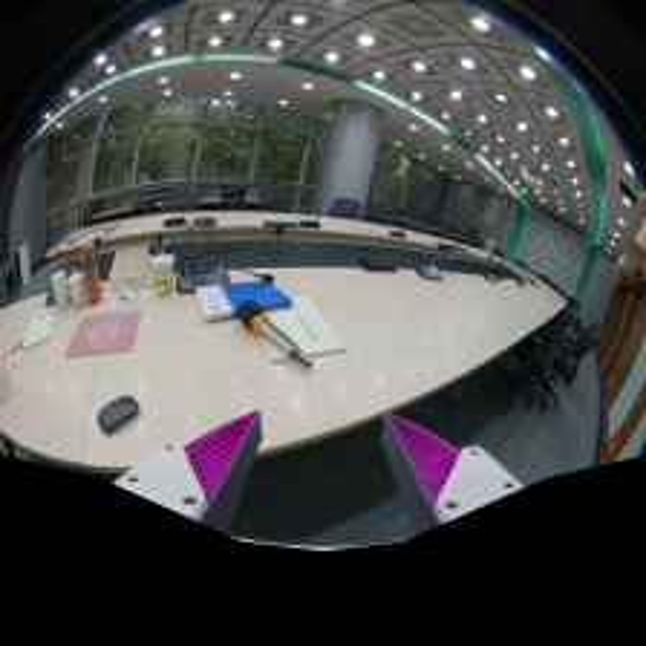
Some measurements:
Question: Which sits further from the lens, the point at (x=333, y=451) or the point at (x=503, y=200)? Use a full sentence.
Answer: When the point at (x=503, y=200) and the point at (x=333, y=451) are compared by camera distance, the farther is the point at (x=503, y=200).

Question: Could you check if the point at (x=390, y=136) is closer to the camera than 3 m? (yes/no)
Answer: no

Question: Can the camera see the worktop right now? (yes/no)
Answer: yes

